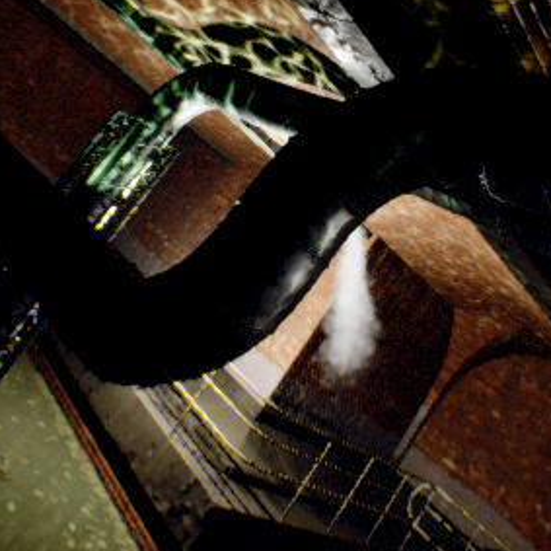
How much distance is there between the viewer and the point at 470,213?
4.89 metres

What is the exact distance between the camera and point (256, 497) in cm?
1003

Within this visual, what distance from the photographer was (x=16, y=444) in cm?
1213

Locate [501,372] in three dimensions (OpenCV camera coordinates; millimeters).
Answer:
(5271, 2155, 14722)

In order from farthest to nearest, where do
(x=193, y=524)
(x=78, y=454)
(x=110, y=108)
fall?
1. (x=110, y=108)
2. (x=78, y=454)
3. (x=193, y=524)

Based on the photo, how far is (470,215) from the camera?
491 centimetres

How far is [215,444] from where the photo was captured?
10.5m

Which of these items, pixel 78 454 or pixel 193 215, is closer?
pixel 78 454

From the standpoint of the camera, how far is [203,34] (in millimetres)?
7470

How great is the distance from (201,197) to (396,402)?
676 cm

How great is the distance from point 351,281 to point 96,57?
9911 millimetres

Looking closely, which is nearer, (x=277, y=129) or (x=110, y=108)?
(x=277, y=129)

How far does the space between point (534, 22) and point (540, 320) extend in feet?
28.2

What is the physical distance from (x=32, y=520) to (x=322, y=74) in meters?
8.47

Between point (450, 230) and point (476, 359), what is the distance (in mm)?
6549

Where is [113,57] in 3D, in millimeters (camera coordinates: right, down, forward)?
(-3366, -4592, 12774)

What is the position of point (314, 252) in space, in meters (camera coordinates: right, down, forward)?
(0.21, -0.14, 3.32)

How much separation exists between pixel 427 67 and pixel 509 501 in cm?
1205

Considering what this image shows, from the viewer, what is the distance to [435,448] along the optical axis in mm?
15065

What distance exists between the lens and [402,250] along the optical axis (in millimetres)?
12237

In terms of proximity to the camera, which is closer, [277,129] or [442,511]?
[277,129]

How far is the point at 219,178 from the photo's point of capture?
52.2 ft

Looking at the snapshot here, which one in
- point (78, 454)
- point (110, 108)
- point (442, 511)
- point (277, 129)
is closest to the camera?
point (277, 129)
